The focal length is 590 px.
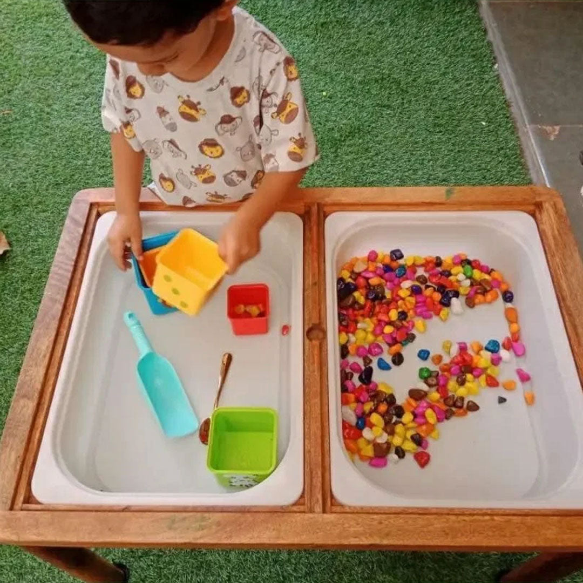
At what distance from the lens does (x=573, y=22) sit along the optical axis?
186 centimetres

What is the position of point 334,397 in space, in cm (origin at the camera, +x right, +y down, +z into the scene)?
(6, 14, 79)

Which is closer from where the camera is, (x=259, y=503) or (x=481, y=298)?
(x=259, y=503)

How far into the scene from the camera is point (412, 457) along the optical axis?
2.79ft

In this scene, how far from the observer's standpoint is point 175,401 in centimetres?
89

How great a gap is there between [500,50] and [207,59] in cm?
133

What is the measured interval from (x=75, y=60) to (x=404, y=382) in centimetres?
142

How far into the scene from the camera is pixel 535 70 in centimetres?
173

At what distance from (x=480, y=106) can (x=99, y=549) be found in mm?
1448

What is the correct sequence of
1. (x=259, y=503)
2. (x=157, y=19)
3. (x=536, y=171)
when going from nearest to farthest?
(x=157, y=19) < (x=259, y=503) < (x=536, y=171)

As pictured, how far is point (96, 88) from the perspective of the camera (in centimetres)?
169

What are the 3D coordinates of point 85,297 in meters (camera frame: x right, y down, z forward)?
(-0.31, 0.01, 0.88)

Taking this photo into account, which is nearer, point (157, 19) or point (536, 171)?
point (157, 19)

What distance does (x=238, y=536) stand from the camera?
2.17 feet

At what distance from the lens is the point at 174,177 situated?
0.95 m

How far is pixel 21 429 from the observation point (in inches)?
29.6

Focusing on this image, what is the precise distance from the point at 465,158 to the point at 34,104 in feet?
3.94

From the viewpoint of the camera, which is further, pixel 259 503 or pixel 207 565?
pixel 207 565

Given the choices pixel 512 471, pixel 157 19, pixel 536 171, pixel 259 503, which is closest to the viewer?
pixel 157 19

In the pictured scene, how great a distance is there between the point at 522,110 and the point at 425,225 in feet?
2.88

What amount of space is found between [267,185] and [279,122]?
0.09 metres

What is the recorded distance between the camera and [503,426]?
34.4 inches

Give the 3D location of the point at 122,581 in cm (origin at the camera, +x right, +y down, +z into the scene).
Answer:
(-29, 50, 101)
